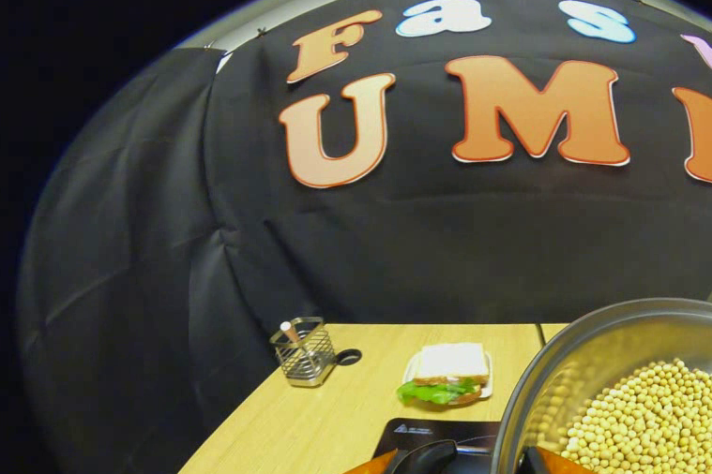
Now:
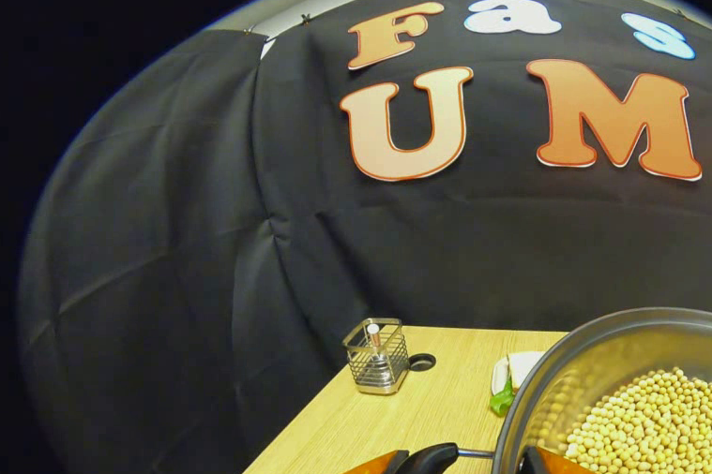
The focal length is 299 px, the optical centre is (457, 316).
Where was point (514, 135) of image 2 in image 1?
[434, 135]
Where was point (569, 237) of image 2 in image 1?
[490, 231]
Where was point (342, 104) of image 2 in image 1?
[281, 117]
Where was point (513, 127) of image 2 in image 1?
[433, 128]
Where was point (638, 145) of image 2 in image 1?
[557, 134]
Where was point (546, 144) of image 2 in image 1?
[462, 141]
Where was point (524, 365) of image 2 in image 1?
[433, 357]
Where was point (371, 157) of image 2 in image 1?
[304, 166]
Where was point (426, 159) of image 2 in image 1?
[352, 165]
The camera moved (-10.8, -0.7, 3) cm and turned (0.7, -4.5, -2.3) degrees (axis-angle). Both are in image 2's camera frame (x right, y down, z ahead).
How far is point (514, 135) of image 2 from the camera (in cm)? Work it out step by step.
Same point in image 1: (434, 135)
Lens distortion: too large to triangulate
Depth ≈ 49.2 cm
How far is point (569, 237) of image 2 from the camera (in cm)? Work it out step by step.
Same point in image 1: (490, 231)
Lens distortion: too large to triangulate
Depth ≈ 57.6 cm
